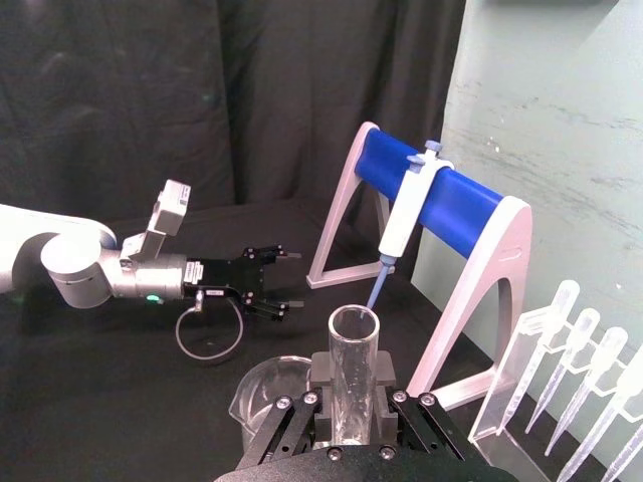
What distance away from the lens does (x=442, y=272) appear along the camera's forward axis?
41.35 inches

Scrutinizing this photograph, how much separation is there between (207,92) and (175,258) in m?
0.422

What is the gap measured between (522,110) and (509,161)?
0.319 feet

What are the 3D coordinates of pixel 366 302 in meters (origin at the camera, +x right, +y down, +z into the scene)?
(0.075, 0.100, 0.653)

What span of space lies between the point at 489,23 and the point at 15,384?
98.1 cm

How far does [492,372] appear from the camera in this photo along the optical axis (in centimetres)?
51.8

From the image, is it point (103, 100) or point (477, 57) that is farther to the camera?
point (477, 57)

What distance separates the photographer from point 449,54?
82.3 cm

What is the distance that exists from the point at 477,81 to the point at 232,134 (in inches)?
20.97

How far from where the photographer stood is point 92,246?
0.448 meters

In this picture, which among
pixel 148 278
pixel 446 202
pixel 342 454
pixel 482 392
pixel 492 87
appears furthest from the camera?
pixel 492 87

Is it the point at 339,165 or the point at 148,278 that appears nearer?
the point at 148,278

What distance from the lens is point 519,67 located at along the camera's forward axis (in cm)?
74.0

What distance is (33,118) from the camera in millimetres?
697

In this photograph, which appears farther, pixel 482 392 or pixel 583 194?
pixel 583 194

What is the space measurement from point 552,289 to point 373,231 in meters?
0.434

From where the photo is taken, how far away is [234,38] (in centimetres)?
75.0

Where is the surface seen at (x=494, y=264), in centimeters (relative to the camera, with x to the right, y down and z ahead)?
(16.4, 2.1, 37.2)

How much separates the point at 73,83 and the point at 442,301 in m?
0.953

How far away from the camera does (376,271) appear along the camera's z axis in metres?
0.710

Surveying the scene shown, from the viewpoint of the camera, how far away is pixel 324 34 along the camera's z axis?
31.08 inches

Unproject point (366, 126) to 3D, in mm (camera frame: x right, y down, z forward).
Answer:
(65, -167, 570)

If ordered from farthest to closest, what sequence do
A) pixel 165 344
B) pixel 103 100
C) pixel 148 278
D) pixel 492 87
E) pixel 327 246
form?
1. pixel 492 87
2. pixel 103 100
3. pixel 327 246
4. pixel 165 344
5. pixel 148 278
